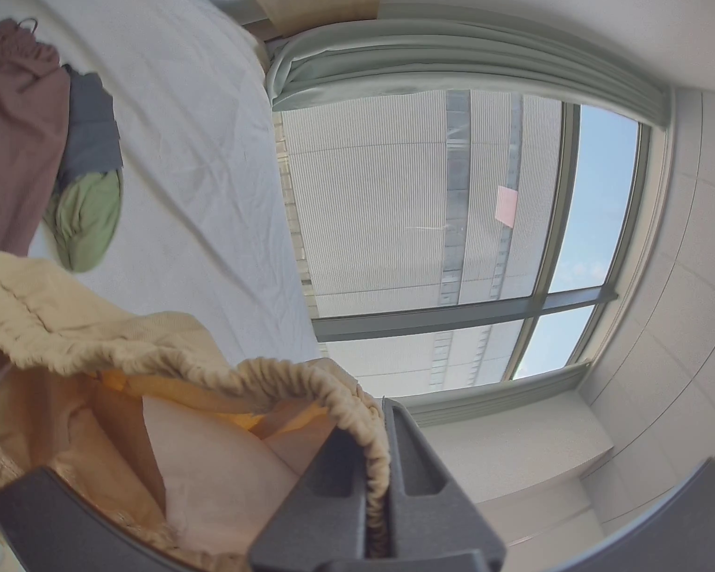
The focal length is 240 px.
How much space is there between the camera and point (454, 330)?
163.9cm

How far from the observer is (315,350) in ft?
4.803

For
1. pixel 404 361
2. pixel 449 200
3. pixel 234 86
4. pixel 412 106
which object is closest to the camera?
pixel 234 86

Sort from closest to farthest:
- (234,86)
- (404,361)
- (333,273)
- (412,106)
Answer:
(234,86) < (412,106) < (333,273) < (404,361)

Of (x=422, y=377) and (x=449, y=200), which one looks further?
(x=422, y=377)

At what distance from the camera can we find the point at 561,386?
1913 mm

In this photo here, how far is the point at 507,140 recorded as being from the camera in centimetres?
105.4

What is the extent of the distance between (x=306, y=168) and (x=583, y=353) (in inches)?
119.40

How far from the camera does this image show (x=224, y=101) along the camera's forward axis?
0.517 m

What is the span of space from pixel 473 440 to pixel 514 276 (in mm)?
1500

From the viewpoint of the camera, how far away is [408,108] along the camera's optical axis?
0.976 metres

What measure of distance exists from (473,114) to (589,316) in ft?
7.063

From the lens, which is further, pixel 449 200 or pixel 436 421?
pixel 436 421

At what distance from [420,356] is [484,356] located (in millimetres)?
585

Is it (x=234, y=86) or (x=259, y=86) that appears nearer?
(x=234, y=86)

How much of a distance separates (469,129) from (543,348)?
1993 mm

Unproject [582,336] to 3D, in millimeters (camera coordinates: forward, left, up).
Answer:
(1847, -2274, -544)

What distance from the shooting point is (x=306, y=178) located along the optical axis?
1.160 metres

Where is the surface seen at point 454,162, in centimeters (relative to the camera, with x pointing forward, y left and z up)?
(113.2, -51.0, 65.1)

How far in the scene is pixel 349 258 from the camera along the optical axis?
1.421 metres

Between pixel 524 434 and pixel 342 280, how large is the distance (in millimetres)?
2194

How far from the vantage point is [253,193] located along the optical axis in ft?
2.466

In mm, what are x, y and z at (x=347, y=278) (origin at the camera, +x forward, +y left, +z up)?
(1494, 59, 44)
